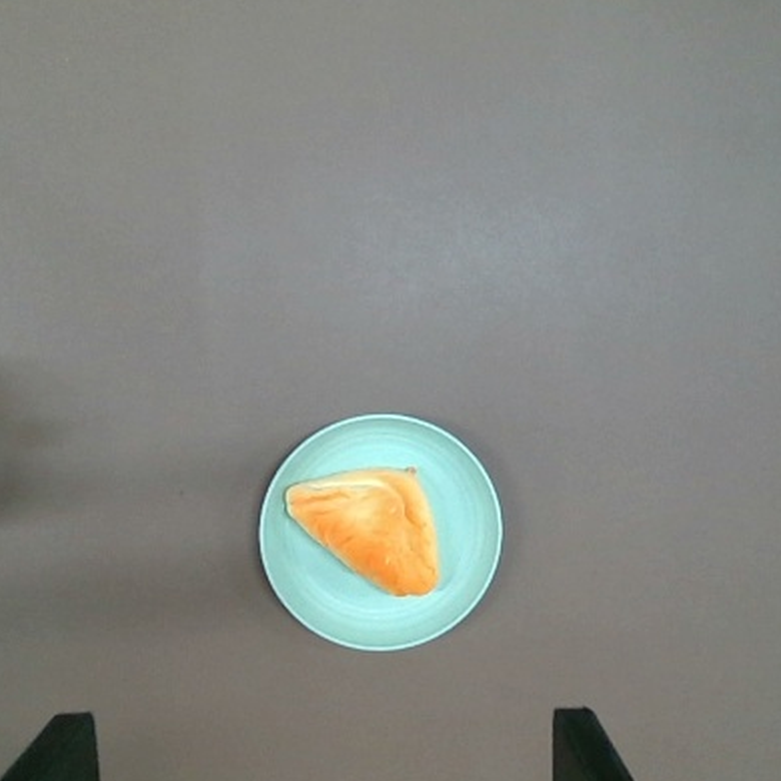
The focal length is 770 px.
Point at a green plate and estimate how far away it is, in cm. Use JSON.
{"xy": [473, 501], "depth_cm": 64.9}
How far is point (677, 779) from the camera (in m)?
0.699
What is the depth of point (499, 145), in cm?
62.4
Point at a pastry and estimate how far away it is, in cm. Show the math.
Location: (367, 531)
Opposite edges: (351, 472), (378, 587)
Span in pixels = √((378 − 351)² + (587 − 472)²) = 118 px
Physical span ≈ 9.7 cm
Distance from the camera = focal length × physical span ÷ span in pixels = 770 × 9.7 ÷ 118 = 63.3 cm
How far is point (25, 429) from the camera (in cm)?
63.0
